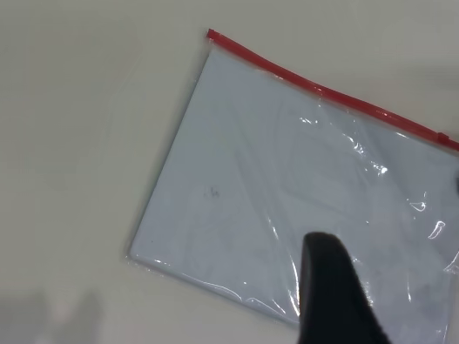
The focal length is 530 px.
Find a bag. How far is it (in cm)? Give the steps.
Location: (272, 186)
Opposite edges: (275, 317), (362, 103)
Size in the image = sqrt((362 - 275)**2 + (317 - 103)**2) = 231 px
True size ~ 22.8 cm
Depth = focal length * true size / size in the image = 530 * 22.8 / 231 = 52.3 cm
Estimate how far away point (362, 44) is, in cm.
56.7
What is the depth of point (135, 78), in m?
0.483
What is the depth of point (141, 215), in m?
0.445
